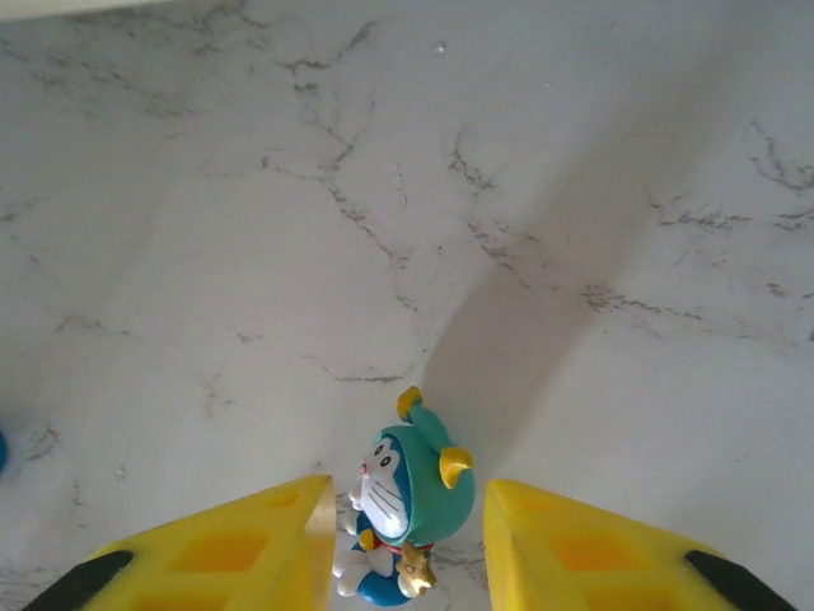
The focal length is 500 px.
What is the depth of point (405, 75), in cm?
14.1
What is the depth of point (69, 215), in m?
0.15
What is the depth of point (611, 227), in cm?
13.3
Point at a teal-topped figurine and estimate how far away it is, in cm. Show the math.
Pixel: (413, 495)
Opposite edges: (360, 482), (457, 529)
Size in the image = √((457 − 360)² + (529 − 482)²) = 108 px
Actual size ≈ 2.5 cm
Depth = focal length × actual size ÷ size in the image = 500 × 2.5 ÷ 108 = 11.6 cm
